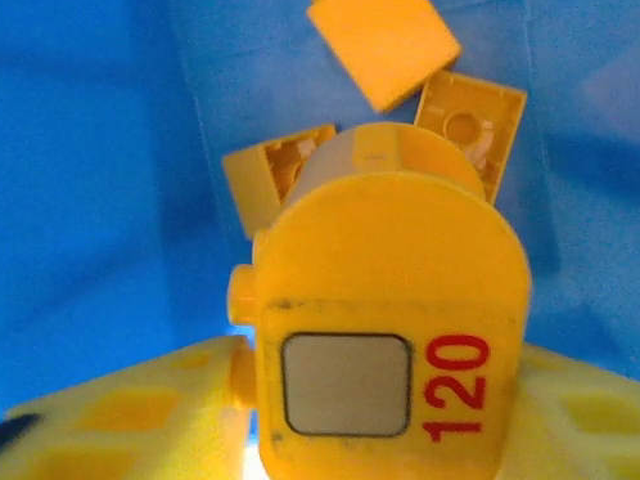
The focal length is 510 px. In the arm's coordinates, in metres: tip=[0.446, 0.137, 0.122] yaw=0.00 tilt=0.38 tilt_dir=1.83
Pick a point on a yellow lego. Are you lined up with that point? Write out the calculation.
Yellow lego: pixel (388, 260)
Where the gripper would land: (367, 362)
Error right in the picture ≈ 0.005 m
Error up in the picture ≈ 0.025 m
Picture right, in the arm's axes = (cos(yaw), sin(yaw)) = (cos(0.00), sin(0.00)) = (1.000, 0.000)
Picture up, in the arm's axes = (-sin(yaw), cos(yaw)) = (0.000, 1.000)
Move = error right × picture right + error up × picture up = 0.005 × (1.000, 0.000) + 0.025 × (0.000, 1.000) = (0.005, 0.025) m
Target = tip + move = (0.446, 0.137) + (0.005, 0.025) = (0.451, 0.162) m
Distance to move = √(0.005² + 0.025²) = 0.025 m
Lined up (within 0.02 m)? 0.025 ≥ 0.02, so no
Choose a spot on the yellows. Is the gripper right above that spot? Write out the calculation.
Yellows: pixel (384, 27)
Where the gripper would land: (367, 362)
Error right in the picture ≈ -0.001 m
Error up in the picture ≈ 0.074 m
Picture right, in the arm's axes = (cos(yaw), sin(yaw)) = (cos(0.00), sin(0.00)) = (1.000, 0.000)
Picture up, in the arm's axes = (-sin(yaw), cos(yaw)) = (0.000, 1.000)
Move = error right × picture right + error up × picture up = -0.001 × (1.000, 0.000) + 0.074 × (0.000, 1.000) = (-0.001, 0.074) m
Target = tip + move = (0.446, 0.137) + (-0.001, 0.074) = (0.445, 0.211) m
Distance to move = √((-0.001)² + 0.074²) = 0.074 m
Lined up (within 0.02 m)? 0.074 ≥ 0.02, so no
